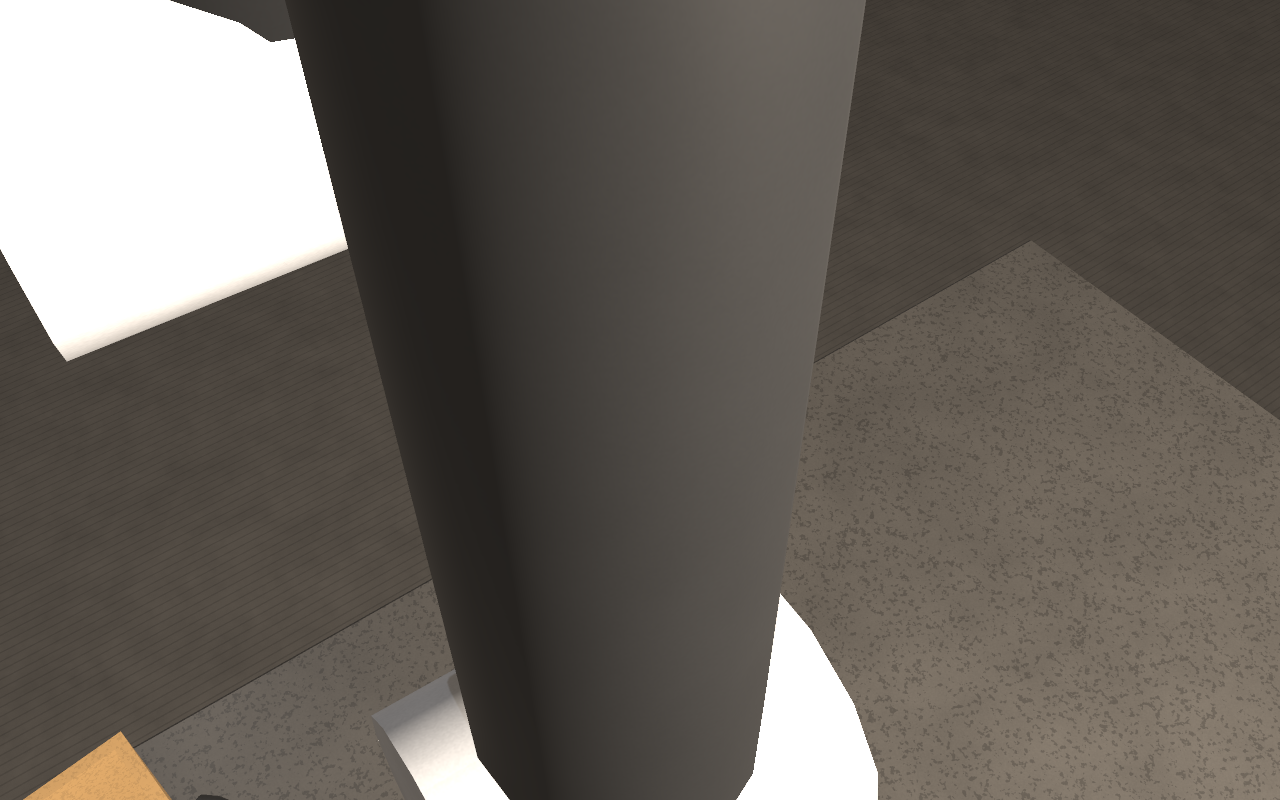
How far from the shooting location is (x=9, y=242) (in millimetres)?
145

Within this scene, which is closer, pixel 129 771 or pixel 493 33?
pixel 493 33

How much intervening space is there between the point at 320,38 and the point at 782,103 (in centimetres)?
4.6

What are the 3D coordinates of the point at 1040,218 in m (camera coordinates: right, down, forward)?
(0.671, -0.304, 1.991)

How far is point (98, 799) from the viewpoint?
418 mm

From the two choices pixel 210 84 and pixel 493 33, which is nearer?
pixel 493 33

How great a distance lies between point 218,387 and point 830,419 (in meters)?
1.345

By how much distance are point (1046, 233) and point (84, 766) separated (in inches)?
71.96

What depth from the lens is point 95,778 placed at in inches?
16.17

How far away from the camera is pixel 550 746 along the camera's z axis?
0.212 metres

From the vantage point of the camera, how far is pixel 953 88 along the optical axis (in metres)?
2.232

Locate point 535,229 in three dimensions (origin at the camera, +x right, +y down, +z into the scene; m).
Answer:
(-0.011, -0.017, 0.120)

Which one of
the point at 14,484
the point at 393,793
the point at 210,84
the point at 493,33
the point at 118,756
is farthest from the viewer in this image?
the point at 14,484

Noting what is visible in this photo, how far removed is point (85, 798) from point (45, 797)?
1.7cm

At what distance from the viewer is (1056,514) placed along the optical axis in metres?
0.565

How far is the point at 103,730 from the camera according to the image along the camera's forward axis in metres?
1.394

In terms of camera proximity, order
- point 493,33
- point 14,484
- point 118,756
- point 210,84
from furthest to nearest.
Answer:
point 14,484
point 118,756
point 210,84
point 493,33

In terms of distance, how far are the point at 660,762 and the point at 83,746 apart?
1378mm

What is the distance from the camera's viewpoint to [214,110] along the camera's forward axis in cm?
15.0

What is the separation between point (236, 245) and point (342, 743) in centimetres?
36.8

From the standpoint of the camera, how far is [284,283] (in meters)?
1.886

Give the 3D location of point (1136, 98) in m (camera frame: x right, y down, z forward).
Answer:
(0.924, -0.561, 2.212)
